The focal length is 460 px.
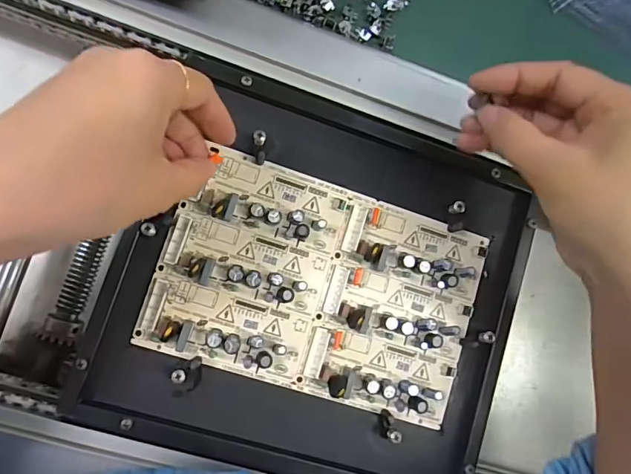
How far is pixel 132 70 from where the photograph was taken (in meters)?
0.19

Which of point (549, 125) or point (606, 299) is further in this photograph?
point (549, 125)

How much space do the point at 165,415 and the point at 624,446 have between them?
10.40 inches

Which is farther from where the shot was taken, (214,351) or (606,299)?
(214,351)

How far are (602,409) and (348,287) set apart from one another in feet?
0.54

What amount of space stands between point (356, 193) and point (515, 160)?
10.8 centimetres

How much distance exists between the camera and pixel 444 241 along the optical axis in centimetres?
32.0

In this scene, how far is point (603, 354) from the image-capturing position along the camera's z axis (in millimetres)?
254

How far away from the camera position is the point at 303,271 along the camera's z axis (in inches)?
11.90

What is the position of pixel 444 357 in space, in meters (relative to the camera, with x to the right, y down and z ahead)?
(0.088, 0.083, 0.314)

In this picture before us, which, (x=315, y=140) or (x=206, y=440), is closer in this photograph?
(x=206, y=440)

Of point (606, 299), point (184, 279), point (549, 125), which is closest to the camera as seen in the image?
point (606, 299)

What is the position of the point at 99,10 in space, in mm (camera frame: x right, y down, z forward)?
(-140, -147, 297)

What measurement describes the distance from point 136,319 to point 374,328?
0.15 metres

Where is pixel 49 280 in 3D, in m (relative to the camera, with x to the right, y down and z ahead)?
(-0.220, 0.036, 0.378)

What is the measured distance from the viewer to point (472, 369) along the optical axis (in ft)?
1.04

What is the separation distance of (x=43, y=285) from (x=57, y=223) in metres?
0.24

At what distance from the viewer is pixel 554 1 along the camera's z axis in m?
0.34

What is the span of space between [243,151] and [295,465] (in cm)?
20.3

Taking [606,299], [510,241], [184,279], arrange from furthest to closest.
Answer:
1. [510,241]
2. [184,279]
3. [606,299]

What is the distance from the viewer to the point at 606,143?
218 mm

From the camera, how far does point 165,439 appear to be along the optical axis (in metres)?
0.28

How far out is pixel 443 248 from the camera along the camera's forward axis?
0.32 m
